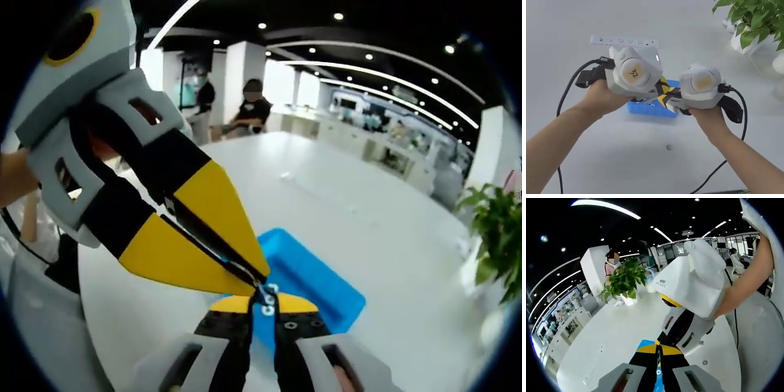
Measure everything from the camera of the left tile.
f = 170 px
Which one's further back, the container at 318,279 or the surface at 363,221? the surface at 363,221
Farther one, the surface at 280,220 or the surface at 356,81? the surface at 356,81
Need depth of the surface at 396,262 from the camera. 27.4 centimeters
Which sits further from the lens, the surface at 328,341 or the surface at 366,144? the surface at 366,144
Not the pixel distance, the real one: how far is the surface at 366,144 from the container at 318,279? 236.3 centimeters
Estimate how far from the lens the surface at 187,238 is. 5.2 centimeters
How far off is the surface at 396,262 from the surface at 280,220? 27.6 centimeters
